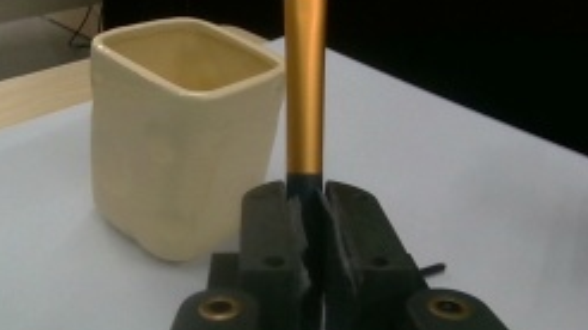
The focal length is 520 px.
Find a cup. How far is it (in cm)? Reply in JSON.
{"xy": [182, 132], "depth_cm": 24.0}
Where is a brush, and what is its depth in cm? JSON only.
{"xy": [302, 75], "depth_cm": 8.8}
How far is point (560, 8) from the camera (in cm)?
80.9
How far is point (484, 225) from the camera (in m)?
0.386
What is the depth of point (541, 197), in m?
0.435
